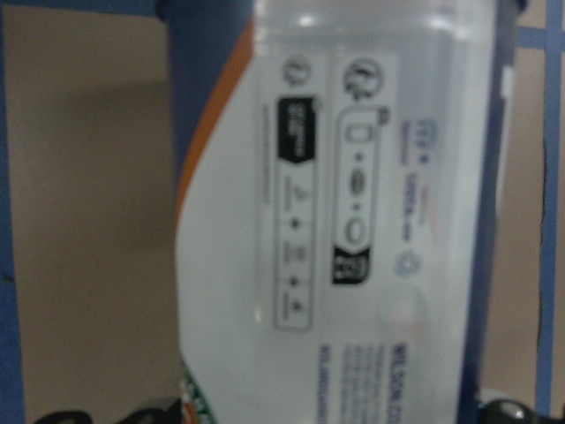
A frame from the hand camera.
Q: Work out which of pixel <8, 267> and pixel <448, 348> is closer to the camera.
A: pixel <448, 348>
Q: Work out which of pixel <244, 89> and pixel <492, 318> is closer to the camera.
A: pixel <244, 89>
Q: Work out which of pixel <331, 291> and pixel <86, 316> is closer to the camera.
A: pixel <331, 291>
